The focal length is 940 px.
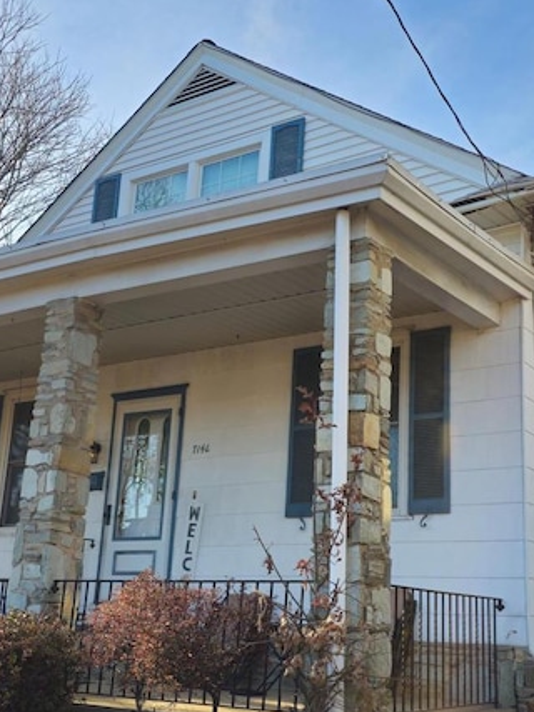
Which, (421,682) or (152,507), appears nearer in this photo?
(421,682)

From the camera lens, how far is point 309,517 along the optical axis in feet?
26.3

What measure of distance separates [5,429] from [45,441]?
3999 millimetres

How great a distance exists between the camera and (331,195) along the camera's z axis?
589 cm

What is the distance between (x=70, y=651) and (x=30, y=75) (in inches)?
570

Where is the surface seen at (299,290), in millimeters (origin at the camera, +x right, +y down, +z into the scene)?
(268, -524, 7669)

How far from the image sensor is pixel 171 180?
10.8 meters

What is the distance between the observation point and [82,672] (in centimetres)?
694

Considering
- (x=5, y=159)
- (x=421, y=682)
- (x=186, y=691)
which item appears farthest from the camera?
(x=5, y=159)

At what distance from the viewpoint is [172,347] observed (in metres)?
9.35

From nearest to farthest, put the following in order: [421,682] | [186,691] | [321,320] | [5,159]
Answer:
[186,691] < [421,682] < [321,320] < [5,159]

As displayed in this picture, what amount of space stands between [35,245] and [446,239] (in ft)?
10.5

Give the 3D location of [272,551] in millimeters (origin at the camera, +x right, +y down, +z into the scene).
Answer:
(53, 1733, 8225)

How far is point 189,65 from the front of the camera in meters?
11.1

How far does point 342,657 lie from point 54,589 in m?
2.77

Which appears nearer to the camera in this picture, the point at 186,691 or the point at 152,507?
the point at 186,691

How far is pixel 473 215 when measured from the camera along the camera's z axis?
7916mm

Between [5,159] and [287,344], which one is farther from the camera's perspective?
[5,159]

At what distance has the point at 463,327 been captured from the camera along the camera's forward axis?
25.4 feet

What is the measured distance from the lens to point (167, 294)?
7.53 metres

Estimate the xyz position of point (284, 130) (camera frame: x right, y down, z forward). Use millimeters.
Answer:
(191, -2351, 9989)

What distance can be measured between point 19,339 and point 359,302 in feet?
15.1

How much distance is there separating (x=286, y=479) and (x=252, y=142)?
12.7 ft
